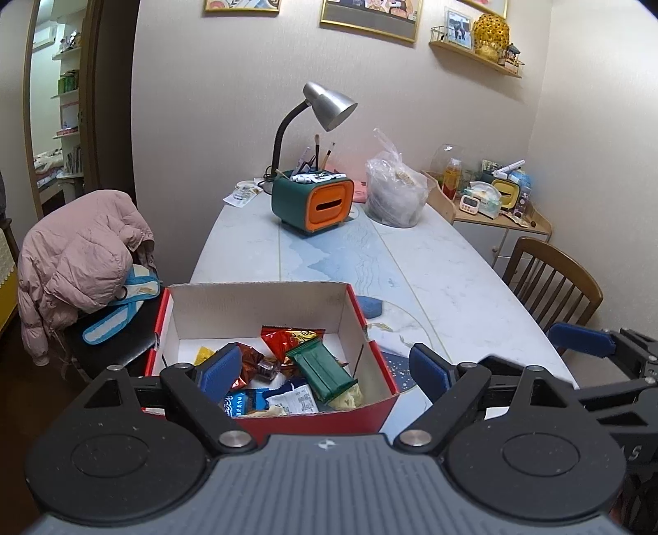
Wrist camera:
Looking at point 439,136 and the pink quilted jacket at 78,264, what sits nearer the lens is the pink quilted jacket at 78,264.
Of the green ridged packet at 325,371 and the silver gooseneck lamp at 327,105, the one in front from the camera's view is the green ridged packet.
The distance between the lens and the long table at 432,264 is 77.8 cm.
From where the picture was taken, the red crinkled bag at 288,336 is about 42.6 cm away.
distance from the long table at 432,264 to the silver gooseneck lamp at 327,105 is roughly 55.8 cm
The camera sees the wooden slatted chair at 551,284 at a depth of 102.4 cm.
